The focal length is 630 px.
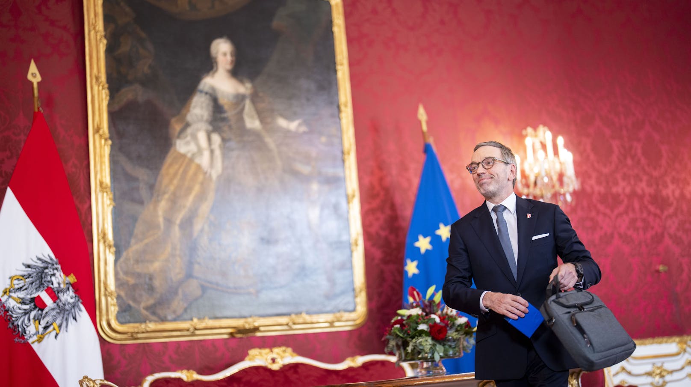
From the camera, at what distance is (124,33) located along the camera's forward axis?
470 centimetres

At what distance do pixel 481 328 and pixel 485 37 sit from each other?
3.65 meters

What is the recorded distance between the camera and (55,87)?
4.53 metres

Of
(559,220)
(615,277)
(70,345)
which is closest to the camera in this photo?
(559,220)

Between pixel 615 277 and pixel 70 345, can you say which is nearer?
pixel 70 345

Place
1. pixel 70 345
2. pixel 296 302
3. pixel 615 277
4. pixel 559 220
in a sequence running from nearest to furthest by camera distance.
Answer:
pixel 559 220
pixel 70 345
pixel 296 302
pixel 615 277

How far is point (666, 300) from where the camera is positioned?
18.3 feet

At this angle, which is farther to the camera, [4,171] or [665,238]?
[665,238]

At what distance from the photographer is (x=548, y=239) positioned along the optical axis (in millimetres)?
2709

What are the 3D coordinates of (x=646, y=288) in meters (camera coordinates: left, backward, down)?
(-2.63, -5.54, 0.83)

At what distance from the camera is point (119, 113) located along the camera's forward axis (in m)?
4.56

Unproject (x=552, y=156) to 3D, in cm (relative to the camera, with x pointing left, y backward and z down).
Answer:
(-174, -534, -32)

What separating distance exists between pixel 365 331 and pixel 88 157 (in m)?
2.38

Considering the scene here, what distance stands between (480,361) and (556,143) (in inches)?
135

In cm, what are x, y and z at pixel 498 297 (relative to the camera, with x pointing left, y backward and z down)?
(-59, -246, 40)

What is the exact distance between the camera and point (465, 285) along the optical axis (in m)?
2.77

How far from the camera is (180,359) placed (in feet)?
14.3

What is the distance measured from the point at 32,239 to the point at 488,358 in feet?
9.44

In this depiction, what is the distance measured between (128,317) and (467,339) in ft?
7.43

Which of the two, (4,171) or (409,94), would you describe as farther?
(409,94)

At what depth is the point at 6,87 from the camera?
14.5ft

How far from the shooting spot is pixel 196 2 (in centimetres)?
494

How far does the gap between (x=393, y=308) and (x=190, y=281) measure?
60.9 inches
